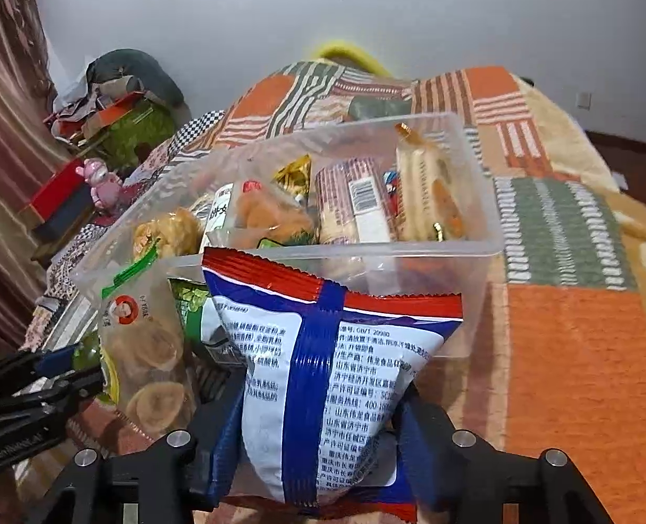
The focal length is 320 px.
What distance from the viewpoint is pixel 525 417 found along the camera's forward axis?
0.111 m

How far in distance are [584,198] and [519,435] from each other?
19.5cm

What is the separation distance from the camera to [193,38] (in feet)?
4.187

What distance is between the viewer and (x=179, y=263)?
0.452ft

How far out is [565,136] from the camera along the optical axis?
1.211ft

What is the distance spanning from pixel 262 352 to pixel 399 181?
11.9cm

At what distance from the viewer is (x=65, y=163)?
51.82 inches

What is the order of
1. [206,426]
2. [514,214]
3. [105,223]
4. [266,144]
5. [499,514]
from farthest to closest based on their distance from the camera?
[105,223], [266,144], [514,214], [206,426], [499,514]

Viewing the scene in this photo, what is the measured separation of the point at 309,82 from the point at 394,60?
2.777 ft

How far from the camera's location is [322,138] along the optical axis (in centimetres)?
23.8

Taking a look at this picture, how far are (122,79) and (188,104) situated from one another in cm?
42.4

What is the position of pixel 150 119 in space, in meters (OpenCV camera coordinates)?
(-0.910, -0.795, 1.450)

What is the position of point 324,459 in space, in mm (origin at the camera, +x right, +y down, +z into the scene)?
(1, 57, 83)

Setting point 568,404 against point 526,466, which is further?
point 568,404

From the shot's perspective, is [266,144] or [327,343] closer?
[327,343]

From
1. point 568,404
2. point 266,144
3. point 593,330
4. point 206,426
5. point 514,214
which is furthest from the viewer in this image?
point 266,144

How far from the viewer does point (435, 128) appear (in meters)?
0.206

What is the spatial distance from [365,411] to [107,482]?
0.074 m

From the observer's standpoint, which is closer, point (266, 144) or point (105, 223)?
point (266, 144)

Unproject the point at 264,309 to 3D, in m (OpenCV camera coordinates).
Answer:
(-0.018, 0.014, 0.097)

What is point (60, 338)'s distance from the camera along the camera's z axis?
250mm

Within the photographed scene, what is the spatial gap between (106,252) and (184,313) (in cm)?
12.4

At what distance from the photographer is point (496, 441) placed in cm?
10.7
